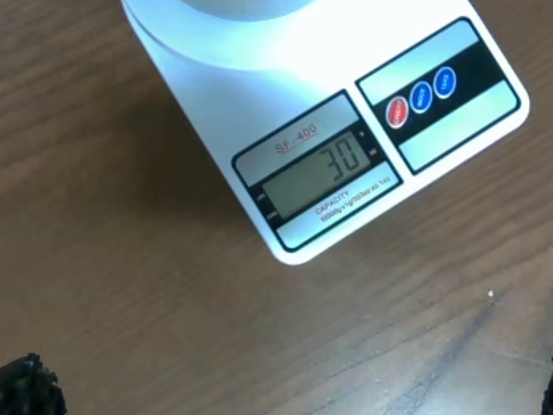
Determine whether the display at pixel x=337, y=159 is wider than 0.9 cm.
Yes.
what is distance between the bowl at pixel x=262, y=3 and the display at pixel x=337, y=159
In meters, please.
I get 0.080 m.
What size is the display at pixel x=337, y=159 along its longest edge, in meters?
Roughly 0.052 m at its longest.
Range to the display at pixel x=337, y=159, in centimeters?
25.5 cm.
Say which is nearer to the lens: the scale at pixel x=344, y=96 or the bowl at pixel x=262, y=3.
The closer one is the bowl.
